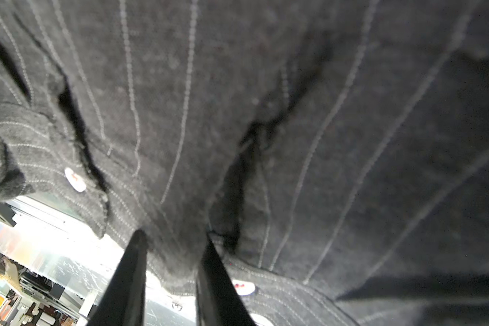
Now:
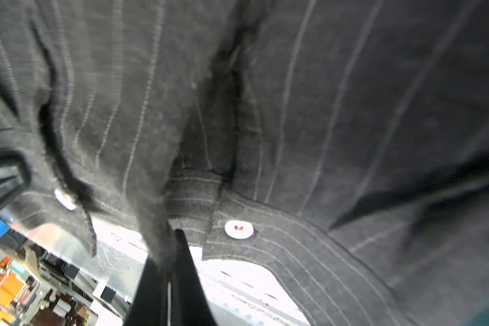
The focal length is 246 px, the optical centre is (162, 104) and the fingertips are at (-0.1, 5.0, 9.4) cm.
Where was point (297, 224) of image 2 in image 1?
[301, 289]
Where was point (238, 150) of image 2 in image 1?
[243, 219]
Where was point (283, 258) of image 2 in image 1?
[284, 313]
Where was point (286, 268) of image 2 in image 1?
[287, 322]
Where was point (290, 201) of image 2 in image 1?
[295, 269]
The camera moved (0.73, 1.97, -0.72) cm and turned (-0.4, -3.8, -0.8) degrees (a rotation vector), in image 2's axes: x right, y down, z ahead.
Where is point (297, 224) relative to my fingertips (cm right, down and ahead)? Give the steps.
Same point in image 1: (301, 289)
Lens distortion: small
Without the rotation = (301, 289) rotated by (0.4, 3.8, 0.8) degrees = (320, 296)
Parallax in y = 296 - 224 = 72 px
Pixels from centre = 296 - 104 = 192 px
Depth = (focal length × move down - pixels from centre × move ahead) / parallax = (246 × 1.97 - 192 × (-0.72)) / 72 = (484.62 - (-138.24)) / 72 = 622.86 / 72 = 8.7 cm
Right of the camera ≈ 4.7 cm
Down from the camera ≈ 3.9 cm
Offset = (right, down, depth) - fingertips = (4.7, 3.9, 8.7) - (-0.1, 5.0, 9.4) = (4.8, -1.1, -0.7) cm
Between the fingers? maybe
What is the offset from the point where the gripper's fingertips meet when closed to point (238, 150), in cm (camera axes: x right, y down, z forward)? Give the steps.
Same point in image 1: (243, 219)
Lens distortion: small
Without the rotation = (243, 219) rotated by (0.4, 3.8, 0.8) degrees = (260, 221)
Parallax in y = 221 - 150 = 71 px
Pixels from centre = 221 - 104 = 117 px
Depth = (focal length × move down - pixels from centre × move ahead) / parallax = (246 × 1.97 - 117 × (-0.72)) / 71 = (484.62 - (-84.24)) / 71 = 568.86 / 71 = 8.0 cm
Right of the camera = (x - centre x) × depth / focal length = (238 - 162) × 8.0 / 246 = 2.5 cm
Down from the camera = (y - centre y) × depth / focal length = (150 - 104) × 8.0 / 246 = 1.5 cm
Offset = (right, down, depth) - fingertips = (2.5, 1.5, 8.0) - (-0.1, 5.0, 9.4) = (2.6, -3.5, -1.4) cm
Between the fingers? no
